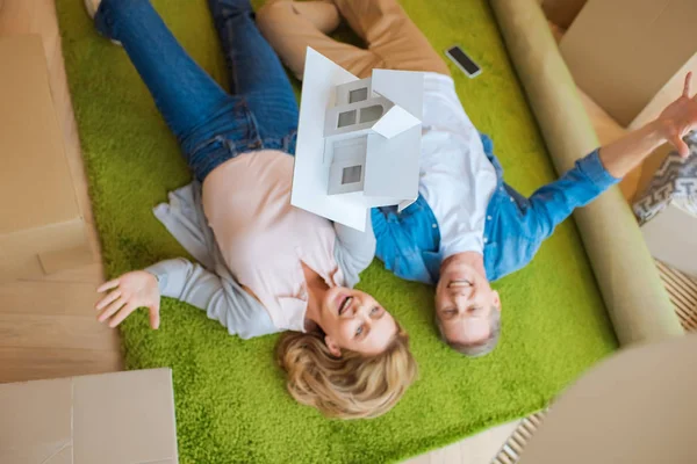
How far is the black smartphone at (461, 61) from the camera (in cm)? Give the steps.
Opposite edges: (450, 47), (477, 75)
Physical span across the view: about 11.4 cm
Span in pixels = sqrt((477 - 450)^2 + (75 - 47)^2) = 39 px
Focal length: about 630 px
Depth = focal length * physical span / span in pixels = 630 * 11.4 / 39 = 184.2 cm
